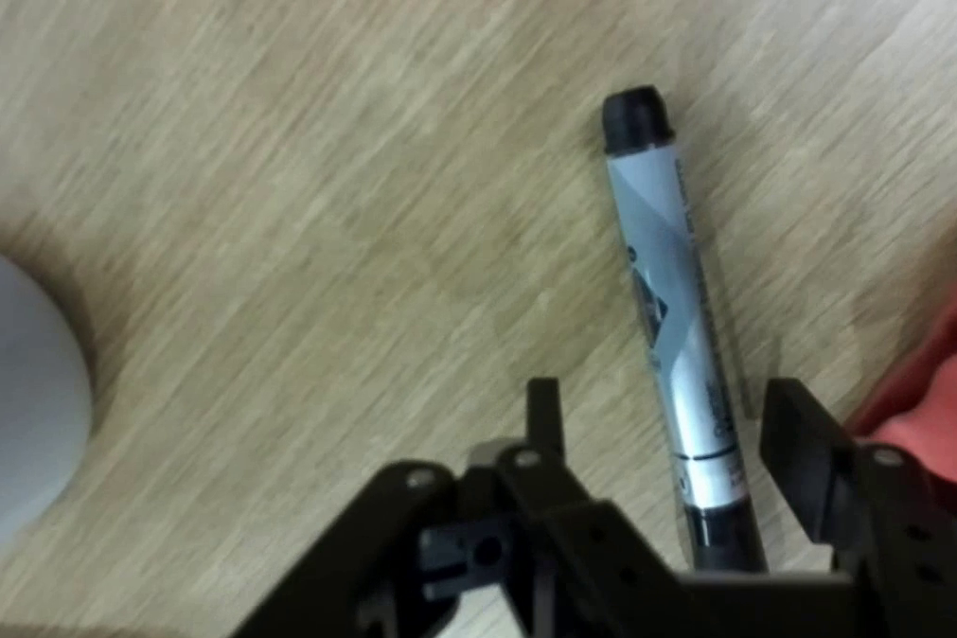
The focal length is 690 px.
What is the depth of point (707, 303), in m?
0.16
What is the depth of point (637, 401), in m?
0.18
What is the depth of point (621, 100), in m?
0.15
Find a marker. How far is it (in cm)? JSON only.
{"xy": [681, 312], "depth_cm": 15.7}
